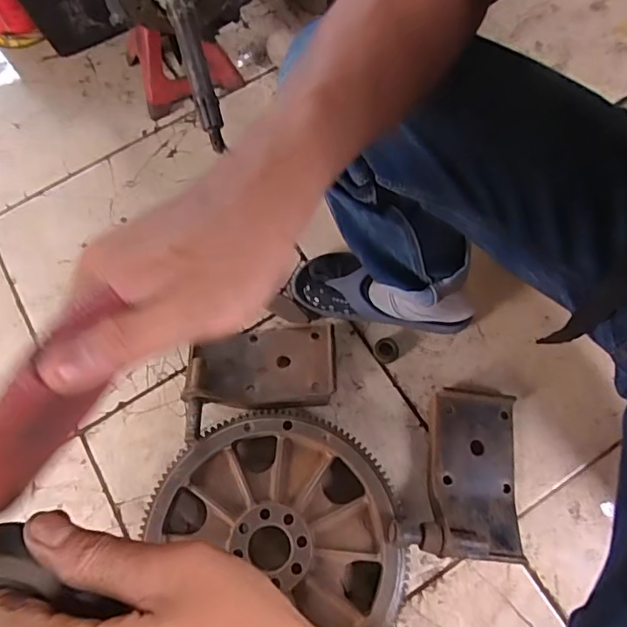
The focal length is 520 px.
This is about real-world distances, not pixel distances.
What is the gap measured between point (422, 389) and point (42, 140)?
75.9 centimetres

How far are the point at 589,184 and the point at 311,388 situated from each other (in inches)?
16.62

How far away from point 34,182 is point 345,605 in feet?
2.625

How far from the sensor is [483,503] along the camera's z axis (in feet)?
2.093

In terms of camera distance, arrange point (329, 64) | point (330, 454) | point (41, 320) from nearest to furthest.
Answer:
point (329, 64) → point (330, 454) → point (41, 320)

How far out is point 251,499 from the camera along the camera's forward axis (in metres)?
0.643

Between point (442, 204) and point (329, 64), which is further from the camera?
point (442, 204)

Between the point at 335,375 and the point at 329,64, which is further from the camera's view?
the point at 335,375

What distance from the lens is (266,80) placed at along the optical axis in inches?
36.63

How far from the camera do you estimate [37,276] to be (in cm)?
81.3

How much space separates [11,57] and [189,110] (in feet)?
1.233

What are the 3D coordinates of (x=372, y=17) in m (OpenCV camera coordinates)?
(0.029, -0.147, 0.258)

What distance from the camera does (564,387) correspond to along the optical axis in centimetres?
69.8

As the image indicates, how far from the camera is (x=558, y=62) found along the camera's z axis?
0.873 m

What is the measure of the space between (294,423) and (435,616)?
0.927ft

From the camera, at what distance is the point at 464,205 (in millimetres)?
402

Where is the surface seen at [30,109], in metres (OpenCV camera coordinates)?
(-0.504, -0.363, 0.926)

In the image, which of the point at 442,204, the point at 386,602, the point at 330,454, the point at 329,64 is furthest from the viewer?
the point at 330,454

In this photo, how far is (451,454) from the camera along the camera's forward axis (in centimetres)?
66.3

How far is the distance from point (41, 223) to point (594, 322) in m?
0.805

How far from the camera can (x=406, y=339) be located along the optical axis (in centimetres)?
74.9

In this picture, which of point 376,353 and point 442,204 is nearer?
point 442,204

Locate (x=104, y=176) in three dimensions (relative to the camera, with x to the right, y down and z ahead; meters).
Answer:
(-0.350, -0.229, 0.871)
